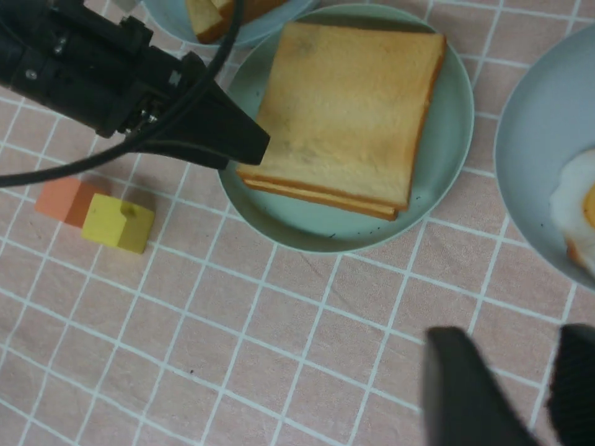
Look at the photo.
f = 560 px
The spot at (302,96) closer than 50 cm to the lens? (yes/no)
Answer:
Yes.
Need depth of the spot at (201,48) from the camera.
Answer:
The distance between the lens and the spot at (201,48) is 47.2 cm.
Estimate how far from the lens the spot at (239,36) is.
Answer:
From the lens, the spot at (239,36) is about 45.8 cm away.
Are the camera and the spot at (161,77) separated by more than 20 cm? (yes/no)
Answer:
Yes.
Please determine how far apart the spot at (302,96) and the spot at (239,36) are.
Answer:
Straight-line distance, the spot at (302,96) to the spot at (239,36): 11.6 cm.
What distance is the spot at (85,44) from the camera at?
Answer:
The z-distance from the camera to the spot at (85,44) is 26.7 cm.
